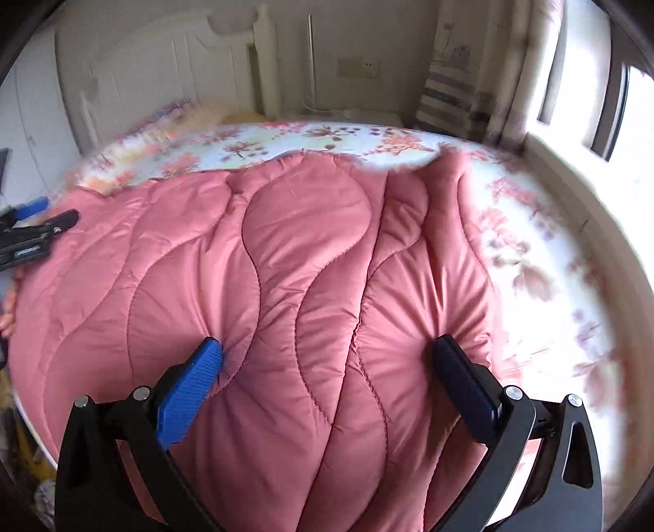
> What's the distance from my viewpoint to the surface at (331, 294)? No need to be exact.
Approx. 0.12 m
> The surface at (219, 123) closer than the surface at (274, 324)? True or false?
False
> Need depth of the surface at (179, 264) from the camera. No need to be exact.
Approx. 0.13 m
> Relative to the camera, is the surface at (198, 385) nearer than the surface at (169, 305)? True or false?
True
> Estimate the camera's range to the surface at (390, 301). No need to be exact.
Approx. 0.12 m
